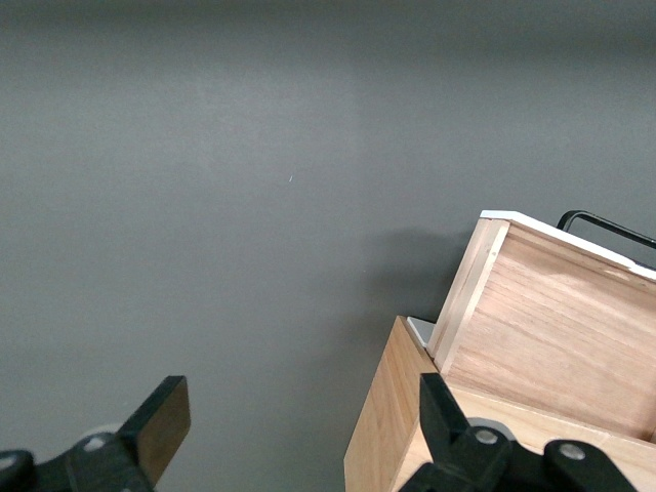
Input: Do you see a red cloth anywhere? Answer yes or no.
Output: no
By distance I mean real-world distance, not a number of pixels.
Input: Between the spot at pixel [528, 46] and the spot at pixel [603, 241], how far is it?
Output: 29.7 cm
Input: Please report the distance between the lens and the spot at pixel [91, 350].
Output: 60.3 cm
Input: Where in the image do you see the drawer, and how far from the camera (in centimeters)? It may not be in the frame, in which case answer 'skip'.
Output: [554, 328], 47.9 cm
